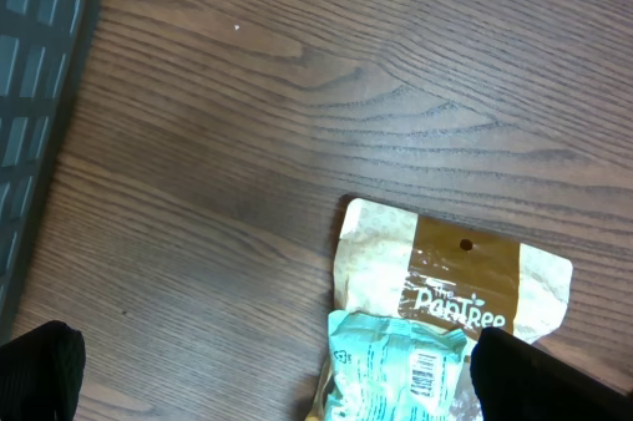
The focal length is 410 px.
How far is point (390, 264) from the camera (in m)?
0.245
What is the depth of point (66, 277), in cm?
29.4
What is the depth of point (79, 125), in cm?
27.3
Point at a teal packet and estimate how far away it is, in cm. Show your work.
Location: (396, 361)
Edge pixels: (333, 368), (459, 374)
Apparent span = sqrt((459 - 333)^2 + (374 - 368)^2) = 126 px
Real span: about 7.3 cm
Depth = focal length * real span / apparent span = 410 * 7.3 / 126 = 23.8 cm
